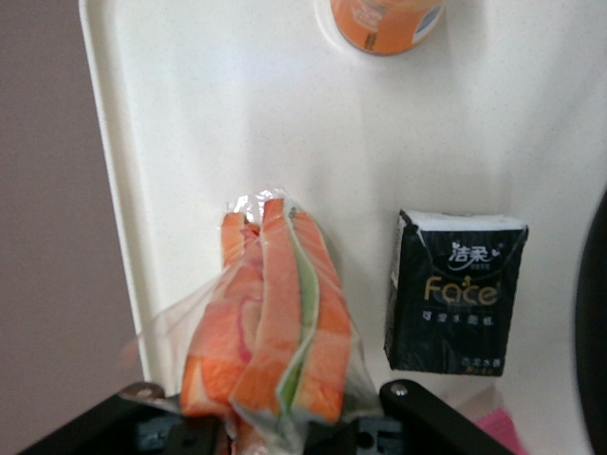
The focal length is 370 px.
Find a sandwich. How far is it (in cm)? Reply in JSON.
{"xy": [276, 323], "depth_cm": 11.3}
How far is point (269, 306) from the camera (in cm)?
11.8
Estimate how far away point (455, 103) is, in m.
0.171
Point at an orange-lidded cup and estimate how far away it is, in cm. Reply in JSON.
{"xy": [384, 23], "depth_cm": 13.8}
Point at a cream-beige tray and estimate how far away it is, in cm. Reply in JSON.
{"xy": [191, 124], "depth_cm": 17.9}
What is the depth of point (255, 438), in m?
0.097
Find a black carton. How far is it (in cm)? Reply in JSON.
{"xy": [455, 295], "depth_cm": 15.7}
